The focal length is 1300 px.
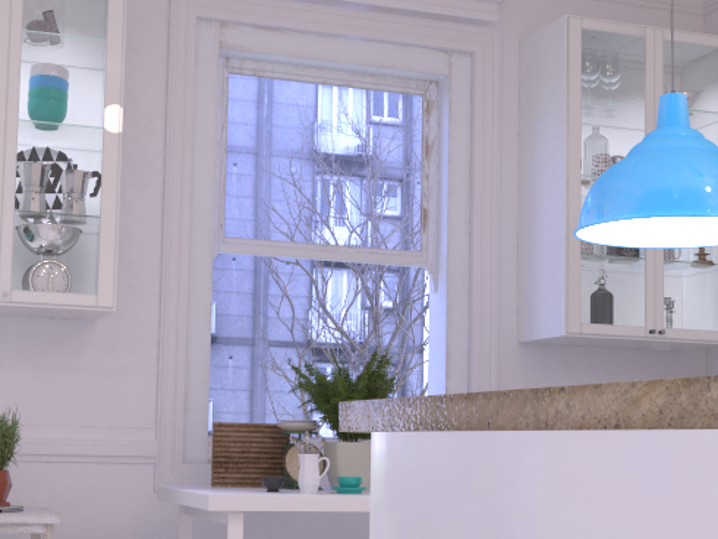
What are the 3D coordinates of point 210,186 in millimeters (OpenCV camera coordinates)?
(-595, -330, 5186)

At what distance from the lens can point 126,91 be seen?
507cm

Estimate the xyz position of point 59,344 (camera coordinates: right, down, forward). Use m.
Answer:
(-1.13, 0.28, 4.85)

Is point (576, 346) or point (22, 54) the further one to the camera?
point (576, 346)

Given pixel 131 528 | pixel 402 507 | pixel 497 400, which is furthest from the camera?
pixel 131 528

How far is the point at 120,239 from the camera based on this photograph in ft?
16.4

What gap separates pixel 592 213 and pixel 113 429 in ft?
6.93

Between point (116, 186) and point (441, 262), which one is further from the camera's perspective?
point (441, 262)

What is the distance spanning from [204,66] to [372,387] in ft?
4.98

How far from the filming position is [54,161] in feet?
14.9

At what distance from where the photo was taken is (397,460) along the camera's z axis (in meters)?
1.72

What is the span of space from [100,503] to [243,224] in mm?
1281

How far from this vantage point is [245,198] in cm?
535

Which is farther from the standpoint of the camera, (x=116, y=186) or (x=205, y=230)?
(x=205, y=230)

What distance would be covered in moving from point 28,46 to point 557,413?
11.8 ft

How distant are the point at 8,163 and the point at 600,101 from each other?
7.86 ft

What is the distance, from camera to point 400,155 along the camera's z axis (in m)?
5.63

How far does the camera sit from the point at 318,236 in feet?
17.9

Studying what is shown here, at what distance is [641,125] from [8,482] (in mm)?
2920

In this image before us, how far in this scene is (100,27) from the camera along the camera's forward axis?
4654mm

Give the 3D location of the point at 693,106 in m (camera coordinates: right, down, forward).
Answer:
(1.39, -0.68, 5.55)

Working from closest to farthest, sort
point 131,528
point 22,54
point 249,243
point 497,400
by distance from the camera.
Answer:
point 497,400 < point 22,54 < point 131,528 < point 249,243

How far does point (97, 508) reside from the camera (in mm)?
4830
